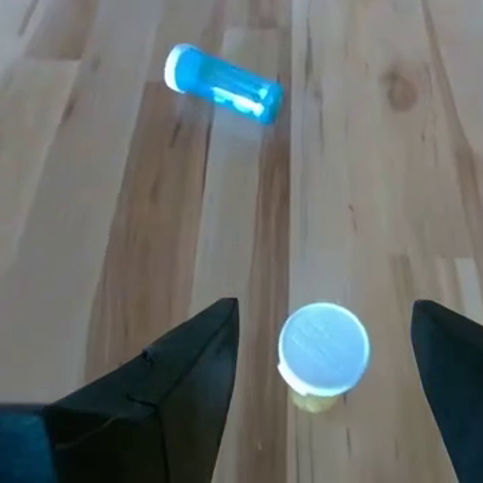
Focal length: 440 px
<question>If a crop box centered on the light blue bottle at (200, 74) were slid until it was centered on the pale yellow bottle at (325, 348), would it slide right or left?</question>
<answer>Right.</answer>
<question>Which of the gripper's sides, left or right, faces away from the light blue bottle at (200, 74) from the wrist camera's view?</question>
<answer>Right.</answer>
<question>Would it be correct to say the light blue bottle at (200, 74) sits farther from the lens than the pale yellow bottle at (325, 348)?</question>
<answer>Yes.</answer>
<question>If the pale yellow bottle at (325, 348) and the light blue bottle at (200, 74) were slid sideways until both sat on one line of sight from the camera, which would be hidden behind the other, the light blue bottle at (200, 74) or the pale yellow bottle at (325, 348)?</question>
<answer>The light blue bottle.</answer>
